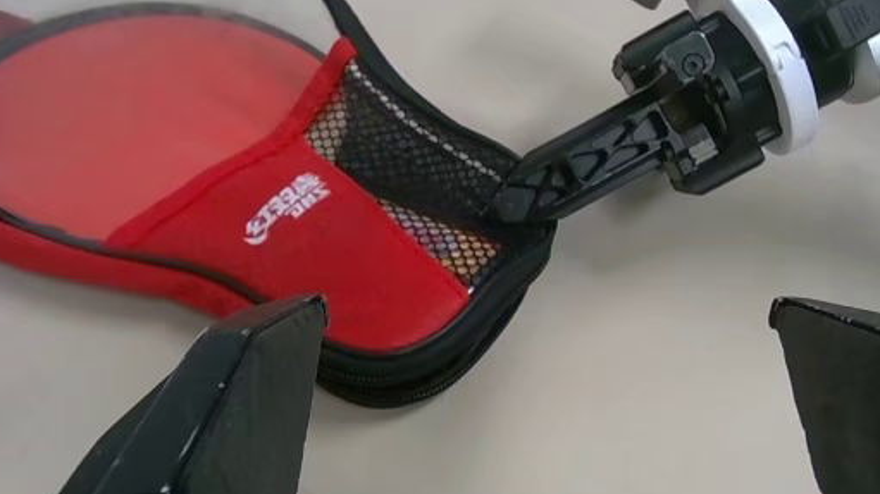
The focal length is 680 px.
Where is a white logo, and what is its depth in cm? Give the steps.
Pixel: (288, 205)
Edges: (246, 235), (321, 180)
Span in the image = √((321 - 246)² + (235 - 180)²) = 93 px
True span ≈ 3.6 cm
Depth = focal length · true span / span in the image = 680 · 3.6 / 93 = 26.3 cm
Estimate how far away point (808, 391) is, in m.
0.094
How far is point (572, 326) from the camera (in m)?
0.252
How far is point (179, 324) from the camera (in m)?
0.236
